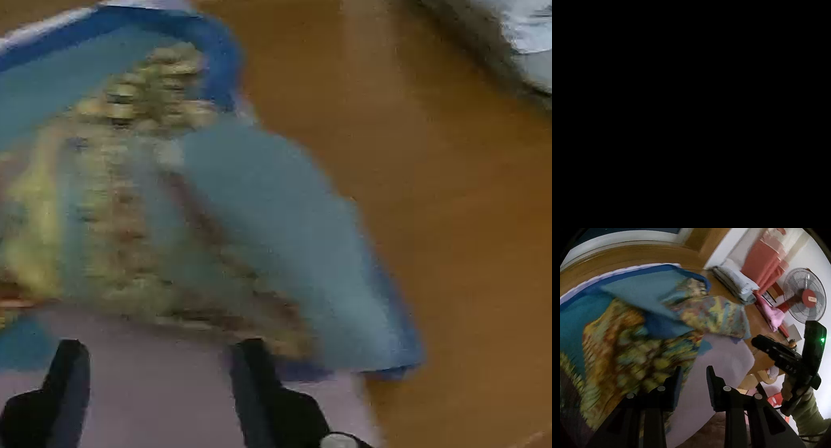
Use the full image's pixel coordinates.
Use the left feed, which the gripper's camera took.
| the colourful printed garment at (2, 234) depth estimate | 18 cm |
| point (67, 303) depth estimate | 19 cm |
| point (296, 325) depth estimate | 17 cm |
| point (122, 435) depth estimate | 16 cm |
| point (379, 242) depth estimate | 23 cm |
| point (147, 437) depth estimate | 16 cm |
